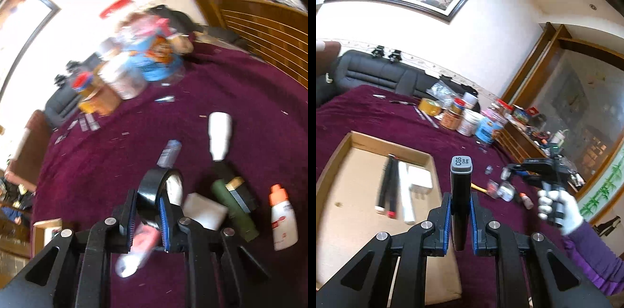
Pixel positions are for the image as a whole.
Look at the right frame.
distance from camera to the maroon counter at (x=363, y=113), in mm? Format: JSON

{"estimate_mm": 371}

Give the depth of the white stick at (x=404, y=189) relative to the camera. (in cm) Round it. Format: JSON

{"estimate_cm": 25}

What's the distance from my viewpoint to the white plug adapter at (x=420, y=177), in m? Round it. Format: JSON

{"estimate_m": 0.28}

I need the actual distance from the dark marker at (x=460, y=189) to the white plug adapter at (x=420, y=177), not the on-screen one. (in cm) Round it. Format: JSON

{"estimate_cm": 20}

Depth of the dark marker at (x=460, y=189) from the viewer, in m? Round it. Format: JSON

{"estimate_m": 0.09}

